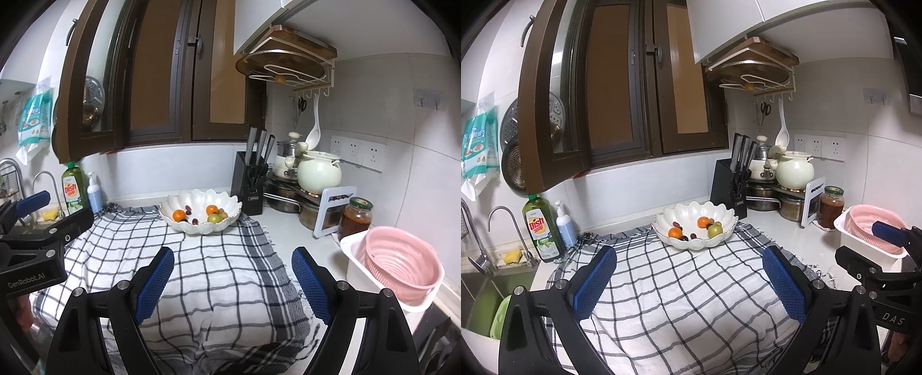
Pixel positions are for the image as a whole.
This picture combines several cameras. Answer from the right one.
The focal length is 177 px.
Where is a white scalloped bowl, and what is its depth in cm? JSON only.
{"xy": [722, 209], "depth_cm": 64.8}
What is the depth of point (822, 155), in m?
0.559
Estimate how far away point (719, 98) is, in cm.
78.4
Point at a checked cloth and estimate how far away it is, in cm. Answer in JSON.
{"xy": [674, 291], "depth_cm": 36.1}
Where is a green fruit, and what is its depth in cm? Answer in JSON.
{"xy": [715, 229], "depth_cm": 53.6}
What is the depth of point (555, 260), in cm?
45.0
